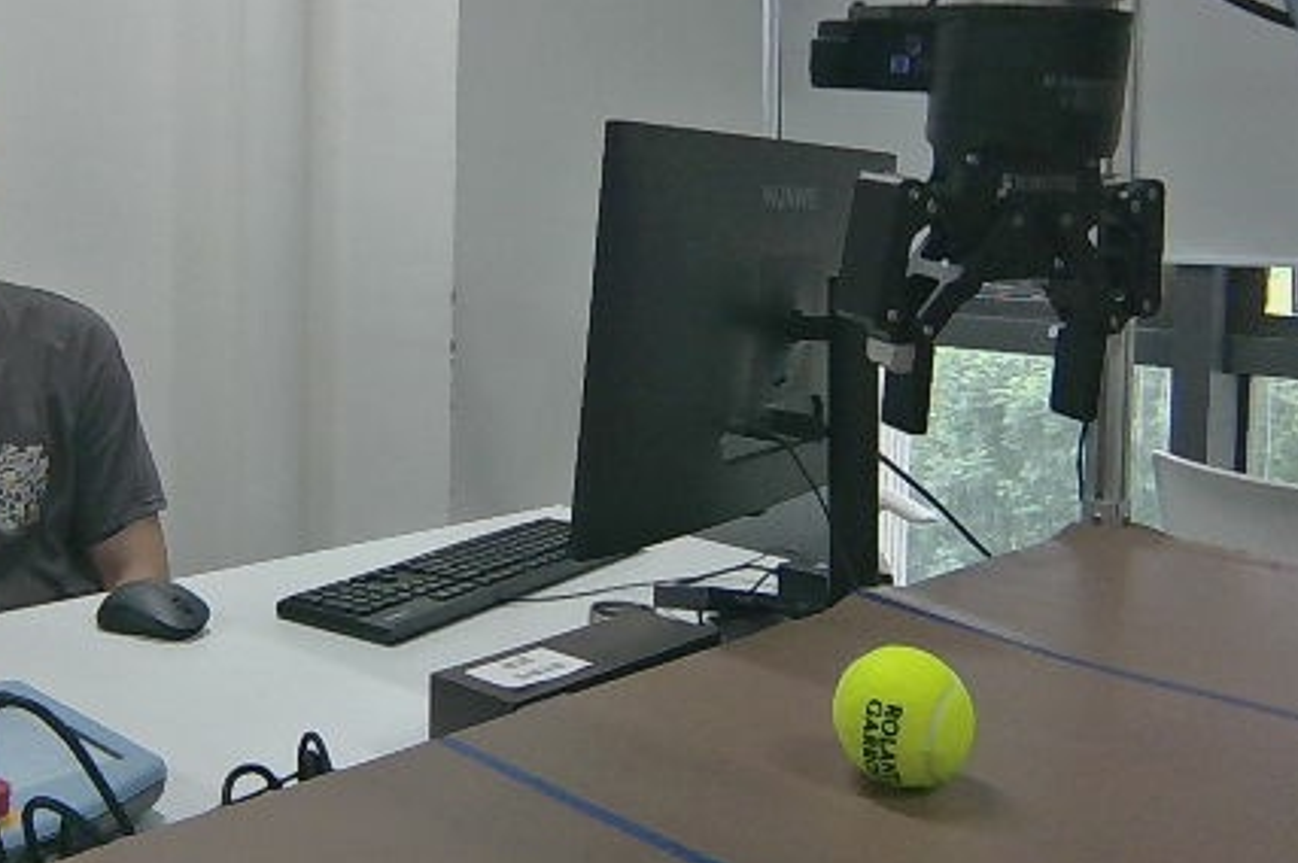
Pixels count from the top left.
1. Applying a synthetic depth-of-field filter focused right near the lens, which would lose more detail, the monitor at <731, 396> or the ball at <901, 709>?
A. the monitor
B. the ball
A. the monitor
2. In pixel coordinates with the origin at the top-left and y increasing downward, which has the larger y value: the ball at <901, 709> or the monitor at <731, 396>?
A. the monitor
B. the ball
B. the ball
